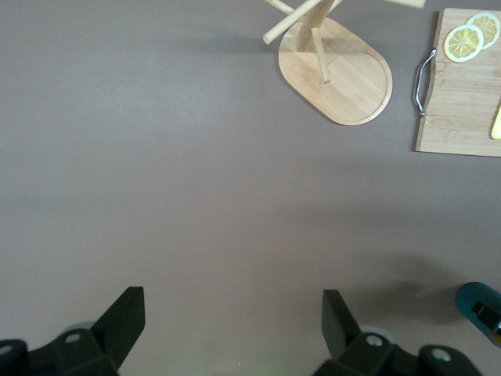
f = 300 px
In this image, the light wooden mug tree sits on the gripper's right.
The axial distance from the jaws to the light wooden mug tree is 26.0 centimeters.
